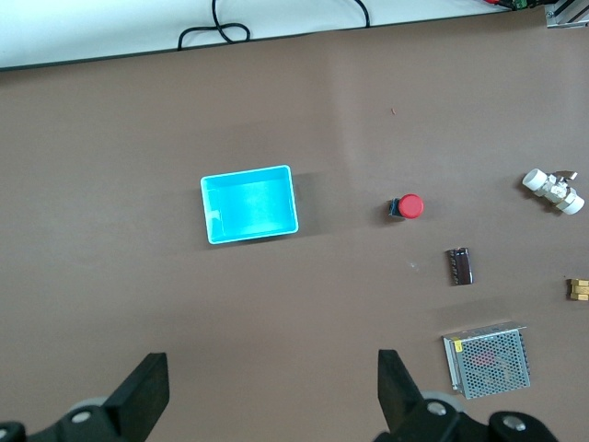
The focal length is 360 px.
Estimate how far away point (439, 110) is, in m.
0.632
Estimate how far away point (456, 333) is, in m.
0.619
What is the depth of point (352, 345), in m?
0.625
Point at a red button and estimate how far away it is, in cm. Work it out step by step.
Position in the image: (409, 204)
Edges: (398, 206), (423, 206)
Apparent span = 423 - 398 = 25 px
True span ~ 3.8 cm
Depth = focal length * true span / apparent span = 360 * 3.8 / 25 = 54.7 cm
